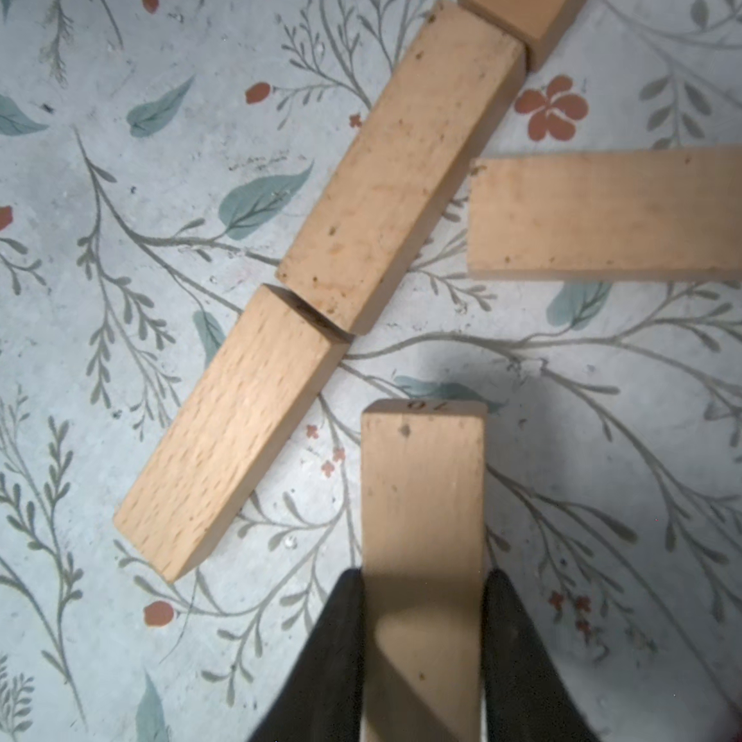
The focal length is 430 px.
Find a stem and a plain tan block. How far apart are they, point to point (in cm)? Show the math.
Stem: at (433, 343), depth ≈ 11.5 cm
Plain tan block: at (423, 486), depth ≈ 8.3 cm
Gap in the image plane ≈ 2.6 cm
Depth gap = 11.5 - 8.3 = 3.2 cm
Distance = sqrt(gap in the image plane^2 + depth gap^2) = sqrt(2.6^2 + 3.2^2) = 4.1 cm
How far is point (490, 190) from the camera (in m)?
0.100
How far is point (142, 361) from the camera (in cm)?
13.3
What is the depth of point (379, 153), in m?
0.105
